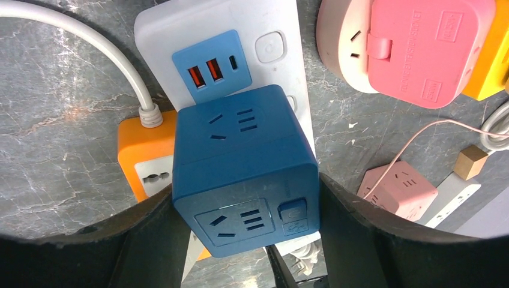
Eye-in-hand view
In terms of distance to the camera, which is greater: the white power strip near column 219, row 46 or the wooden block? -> The wooden block
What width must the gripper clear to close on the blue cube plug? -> 5.7cm
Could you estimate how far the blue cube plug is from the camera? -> 10.2cm
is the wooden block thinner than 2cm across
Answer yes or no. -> No
